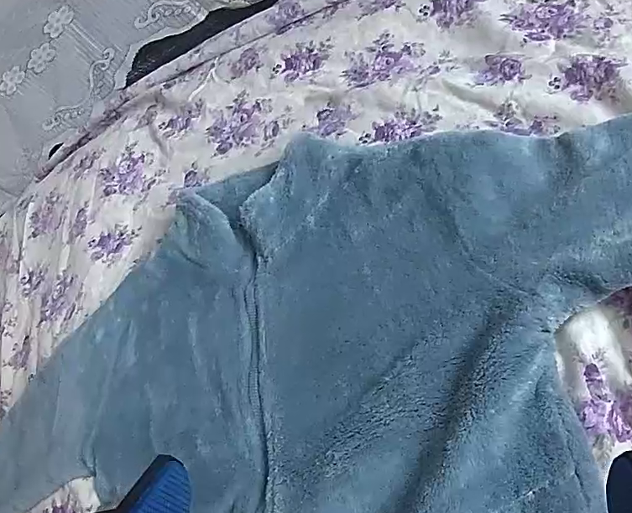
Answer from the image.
How far from the camera would you say the blue fleece zip jacket @ (365, 414) is? 266 millimeters
How much distance lies between the blue fleece zip jacket @ (365, 414) and point (139, 85), point to point? 553 millimeters
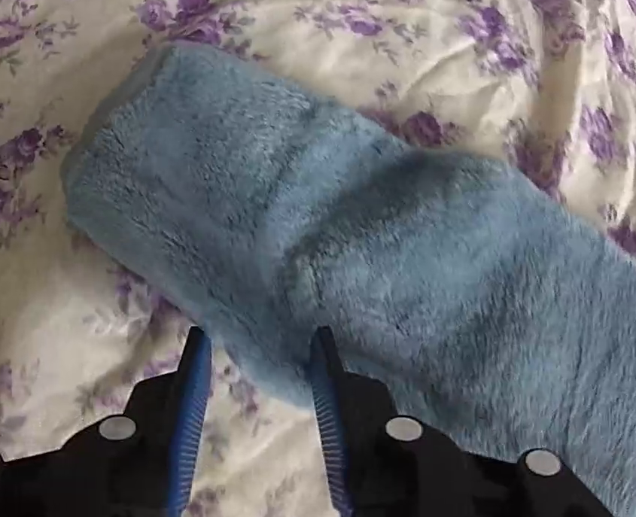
How far from the camera would you say point (324, 351) is? 108 millimeters
How much distance lies between point (631, 65) and point (54, 253), point to point? 373 millimeters
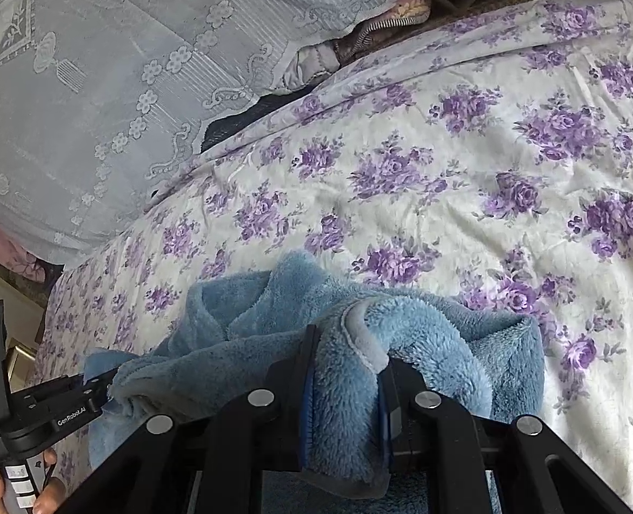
How far from the camera would you say point (505, 25) is? 245 millimeters
How much distance lies between point (355, 424) and point (126, 320), point to point? 467 millimeters
